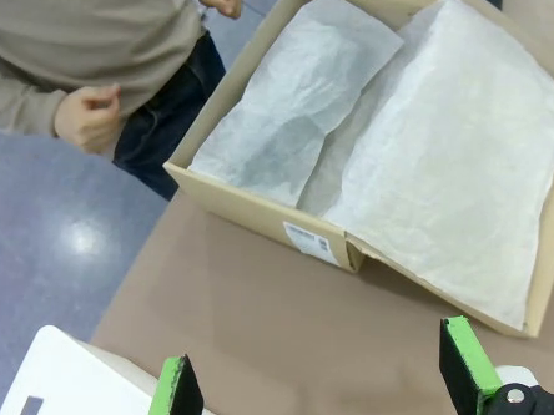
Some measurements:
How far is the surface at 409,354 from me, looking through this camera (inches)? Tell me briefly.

The surface at 409,354 sits 17.6 in from the camera.

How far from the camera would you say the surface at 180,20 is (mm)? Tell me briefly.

The camera sees the surface at 180,20 at a depth of 706 mm.

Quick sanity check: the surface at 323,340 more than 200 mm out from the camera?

Yes

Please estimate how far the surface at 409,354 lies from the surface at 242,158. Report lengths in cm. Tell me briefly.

Straight-line distance, the surface at 409,354 to the surface at 242,158: 27.4 cm.

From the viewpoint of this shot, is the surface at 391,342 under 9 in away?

No

